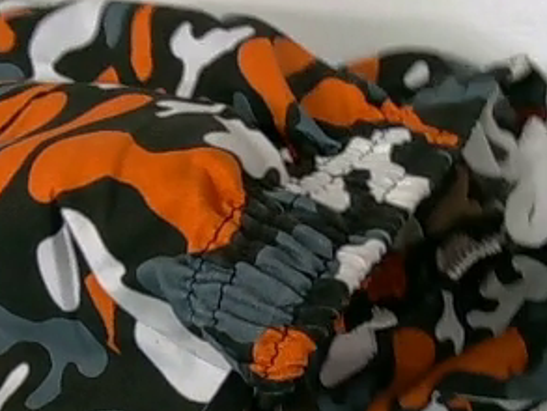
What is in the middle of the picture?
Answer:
It is a gathered, stitched elastic band on a piece of patterned fabric.
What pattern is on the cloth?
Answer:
Camouflage-style blotches in orange, white, grey and black
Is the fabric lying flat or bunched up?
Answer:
It is bunched up and wrinkled.
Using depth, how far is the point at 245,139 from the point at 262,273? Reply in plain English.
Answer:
The segment joining the point at 245,139 and the point at 262,273 has a length of 42 mm.
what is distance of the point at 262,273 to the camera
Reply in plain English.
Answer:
The z-distance from the camera to the point at 262,273 is 140 mm.
